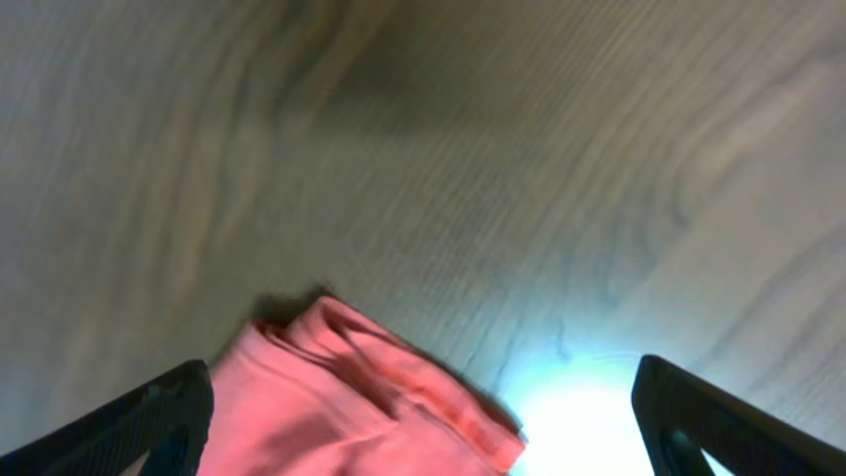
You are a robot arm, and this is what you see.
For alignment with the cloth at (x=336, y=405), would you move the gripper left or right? left
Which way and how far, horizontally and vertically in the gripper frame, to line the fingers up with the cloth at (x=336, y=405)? 1.8 in left, 4.2 in down
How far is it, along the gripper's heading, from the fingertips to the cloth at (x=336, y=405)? 3.9 in
